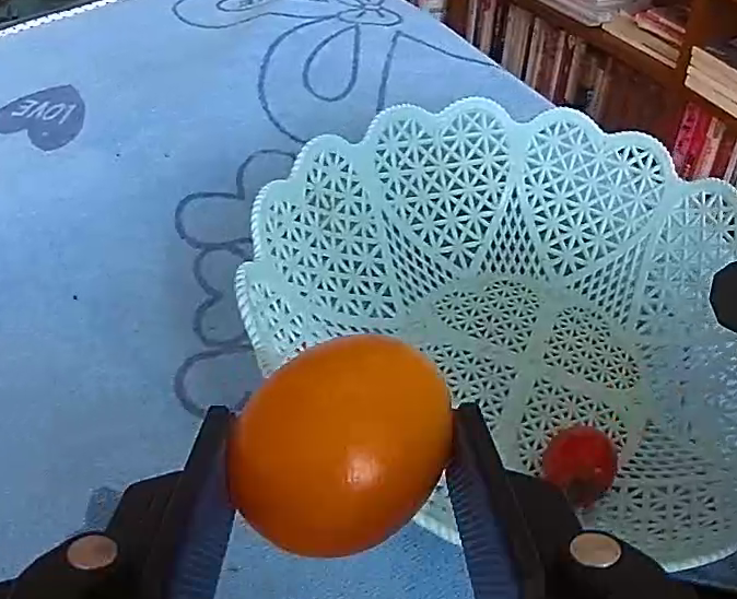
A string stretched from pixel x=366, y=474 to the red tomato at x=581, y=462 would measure 124 millimeters.
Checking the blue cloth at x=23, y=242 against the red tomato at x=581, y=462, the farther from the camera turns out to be the blue cloth.
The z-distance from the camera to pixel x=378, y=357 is 117 millimeters.
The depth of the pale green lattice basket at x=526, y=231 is 296 millimeters.
